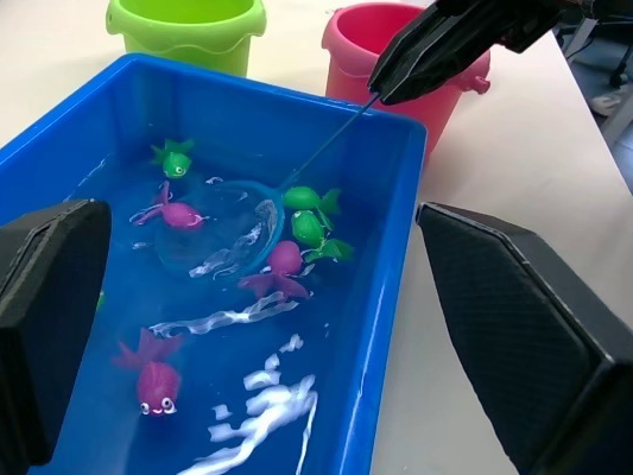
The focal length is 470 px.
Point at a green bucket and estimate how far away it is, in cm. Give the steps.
Pixel: (214, 24)
Endpoints: (110, 0), (261, 33)
Apparent span = √((261 - 110)² + (33 - 0)²) = 155 px
True span ≈ 11.3 cm
Distance from the camera = focal length · true span / apparent span = 470 · 11.3 / 155 = 34.3 cm
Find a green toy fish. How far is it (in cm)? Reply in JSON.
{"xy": [175, 159], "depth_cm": 30.7}
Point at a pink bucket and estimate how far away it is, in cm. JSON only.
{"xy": [360, 30], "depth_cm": 32.8}
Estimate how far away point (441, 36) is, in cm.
21.5
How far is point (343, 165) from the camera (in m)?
0.27
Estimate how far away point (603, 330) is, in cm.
5.7
